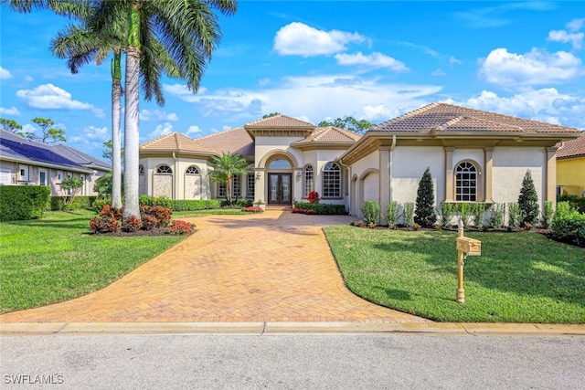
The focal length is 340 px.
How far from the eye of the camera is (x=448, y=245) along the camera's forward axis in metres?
9.74

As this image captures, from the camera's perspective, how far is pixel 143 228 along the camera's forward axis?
12.2m

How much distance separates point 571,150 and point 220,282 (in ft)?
78.8

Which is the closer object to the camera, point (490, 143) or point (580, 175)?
point (490, 143)

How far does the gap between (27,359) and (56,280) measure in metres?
3.11

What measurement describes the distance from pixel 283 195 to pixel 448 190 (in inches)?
541

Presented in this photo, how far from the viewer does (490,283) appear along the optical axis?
6270 millimetres

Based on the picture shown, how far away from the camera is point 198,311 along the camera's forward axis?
5094 millimetres

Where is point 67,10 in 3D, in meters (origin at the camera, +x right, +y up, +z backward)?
(-9.82, 8.04, -14.80)

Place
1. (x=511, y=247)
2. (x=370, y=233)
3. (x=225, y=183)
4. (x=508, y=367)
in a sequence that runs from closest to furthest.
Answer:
(x=508, y=367) < (x=511, y=247) < (x=370, y=233) < (x=225, y=183)

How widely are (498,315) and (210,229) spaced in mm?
10467

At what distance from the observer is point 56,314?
4949mm

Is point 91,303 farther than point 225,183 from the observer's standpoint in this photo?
No

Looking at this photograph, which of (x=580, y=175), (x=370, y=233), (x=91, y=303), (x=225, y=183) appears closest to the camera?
(x=91, y=303)

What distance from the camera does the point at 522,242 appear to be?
33.4 feet

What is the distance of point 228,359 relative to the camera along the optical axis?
371 cm

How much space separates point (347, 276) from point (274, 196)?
18.7m

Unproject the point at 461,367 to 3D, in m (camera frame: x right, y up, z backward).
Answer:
(1.76, -1.80, -3.54)

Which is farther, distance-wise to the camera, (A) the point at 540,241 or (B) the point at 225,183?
(B) the point at 225,183

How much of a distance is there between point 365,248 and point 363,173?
7631 millimetres

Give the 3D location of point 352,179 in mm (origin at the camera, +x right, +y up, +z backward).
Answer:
(3507, 910, -19891)

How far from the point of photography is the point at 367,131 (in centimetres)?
1273

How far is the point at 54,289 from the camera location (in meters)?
5.93
